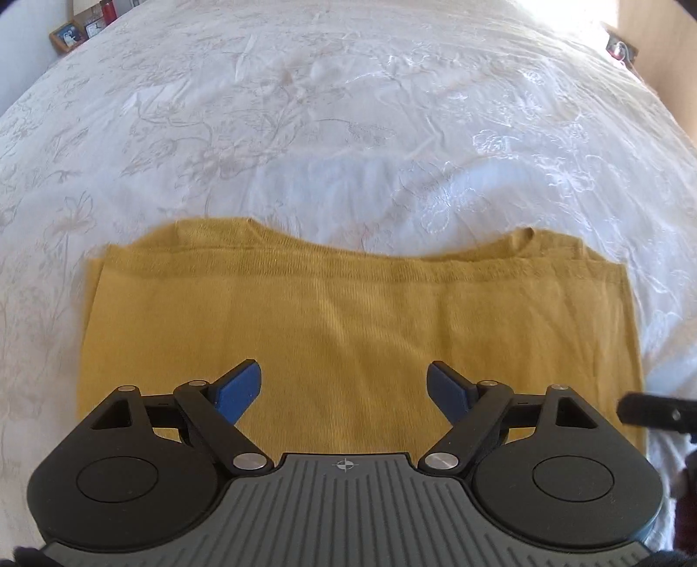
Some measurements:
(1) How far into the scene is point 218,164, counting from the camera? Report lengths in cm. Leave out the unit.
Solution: 24.6
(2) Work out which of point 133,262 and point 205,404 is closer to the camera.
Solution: point 205,404
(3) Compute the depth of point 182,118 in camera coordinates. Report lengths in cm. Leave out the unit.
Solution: 28.6
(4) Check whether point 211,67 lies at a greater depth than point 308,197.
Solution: Yep
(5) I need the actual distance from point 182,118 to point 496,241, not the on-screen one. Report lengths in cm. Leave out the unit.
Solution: 33.5
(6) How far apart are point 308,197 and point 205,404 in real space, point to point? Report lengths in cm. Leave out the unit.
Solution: 18.1
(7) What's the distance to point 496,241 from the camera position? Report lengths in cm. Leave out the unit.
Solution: 21.8
